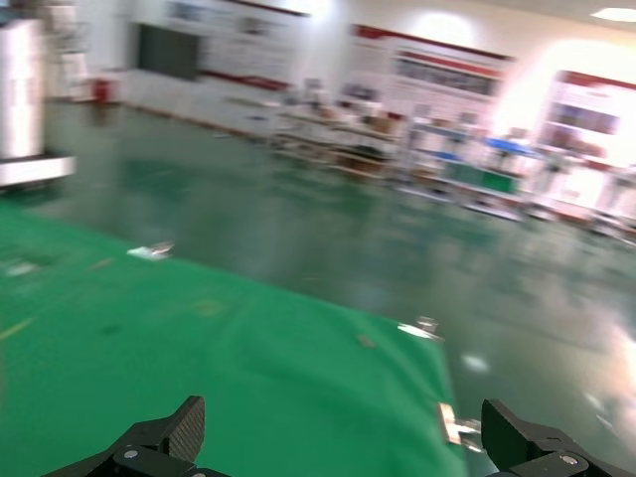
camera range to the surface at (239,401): 51.7 centimetres
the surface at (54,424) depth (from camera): 42.1 centimetres
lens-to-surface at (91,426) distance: 43.1 centimetres
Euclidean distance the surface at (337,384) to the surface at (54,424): 36.1 centimetres
